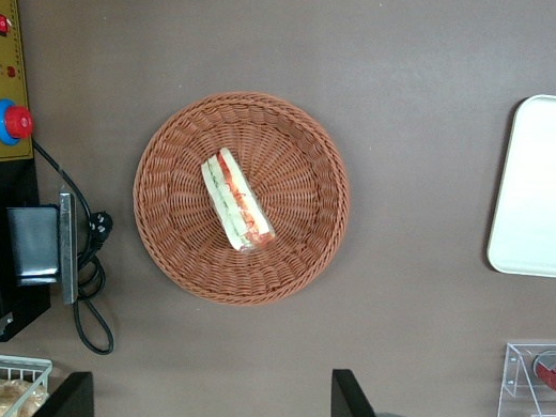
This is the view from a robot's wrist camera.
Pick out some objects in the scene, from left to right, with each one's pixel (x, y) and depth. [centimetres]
- wrapped sandwich: [244, 222]; 50.0 cm
- round brown wicker basket: [296, 172]; 59.4 cm

